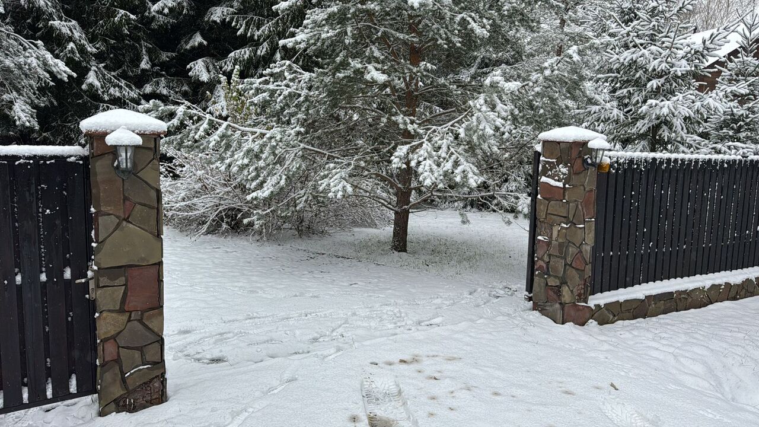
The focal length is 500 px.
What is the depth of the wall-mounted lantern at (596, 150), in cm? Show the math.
Opposite edges: (597, 137), (597, 166)
Physical span ≈ 27.5 cm
Apparent span = 166 − 137 = 29 px
Distance from the camera = focal length × physical span ÷ apparent span = 500 × 27.5 ÷ 29 = 474.1 cm
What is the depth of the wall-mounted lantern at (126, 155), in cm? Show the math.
Opposite edges: (124, 126), (124, 178)
Physical span ≈ 30.1 cm
Apparent span = 178 − 126 = 52 px
Distance from the camera = focal length × physical span ÷ apparent span = 500 × 30.1 ÷ 52 = 289.4 cm
